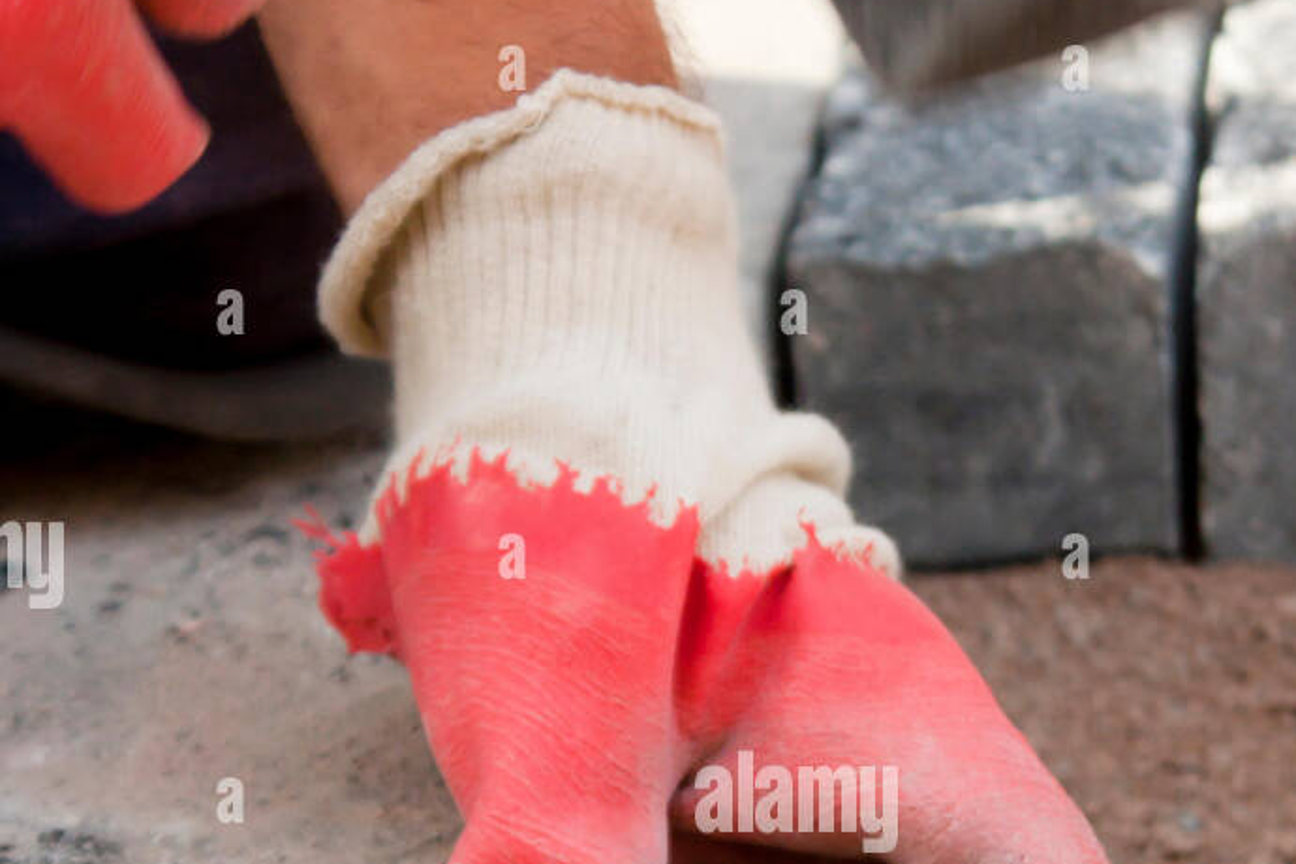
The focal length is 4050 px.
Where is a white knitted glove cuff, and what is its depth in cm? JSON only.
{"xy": [588, 320], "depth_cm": 67.4}
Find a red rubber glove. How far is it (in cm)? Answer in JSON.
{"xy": [697, 663], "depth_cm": 66.7}
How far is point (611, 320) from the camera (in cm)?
67.6
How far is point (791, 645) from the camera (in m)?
0.667
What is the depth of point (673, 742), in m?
0.663
